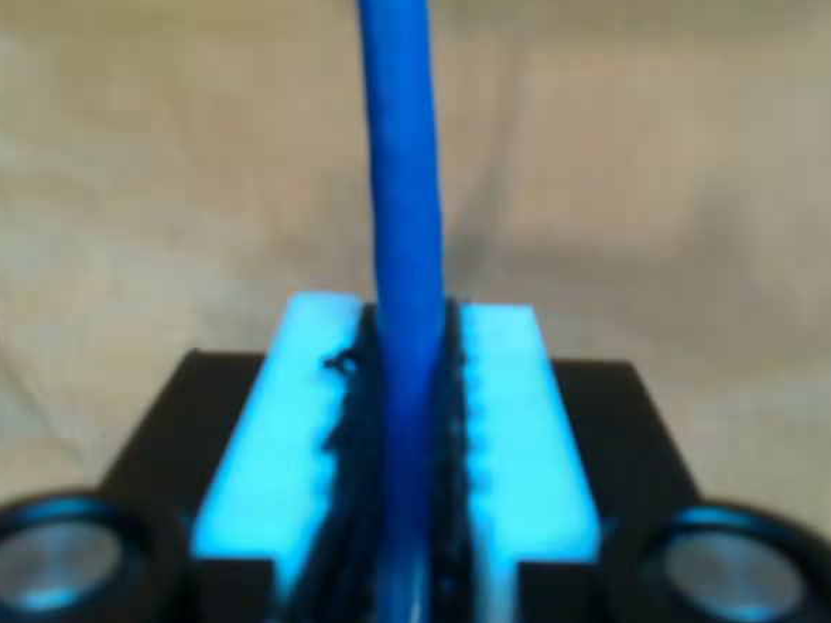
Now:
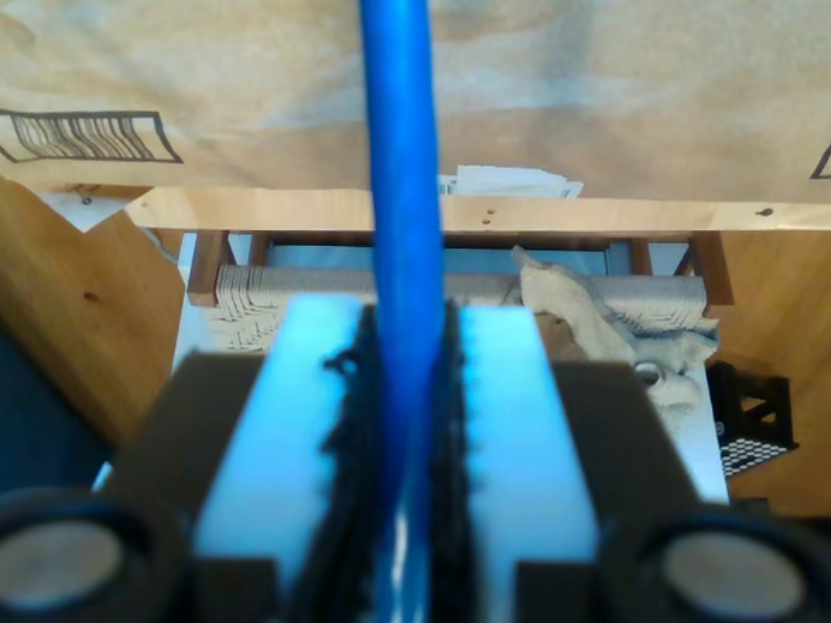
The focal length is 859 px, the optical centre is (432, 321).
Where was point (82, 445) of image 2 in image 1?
out of view
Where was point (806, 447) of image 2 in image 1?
out of view
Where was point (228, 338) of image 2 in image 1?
hidden
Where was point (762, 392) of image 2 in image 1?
out of view
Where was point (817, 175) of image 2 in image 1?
out of view
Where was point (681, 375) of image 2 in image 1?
out of view
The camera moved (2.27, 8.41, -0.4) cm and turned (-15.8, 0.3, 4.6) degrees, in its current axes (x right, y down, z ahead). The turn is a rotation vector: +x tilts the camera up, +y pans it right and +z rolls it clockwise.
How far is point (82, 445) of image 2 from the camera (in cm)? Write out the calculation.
Match in image 1: out of view, so can't triangulate
Depth ≈ 292.7 cm
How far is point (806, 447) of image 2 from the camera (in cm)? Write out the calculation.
Match in image 1: out of view, so can't triangulate
Depth ≈ 282.8 cm
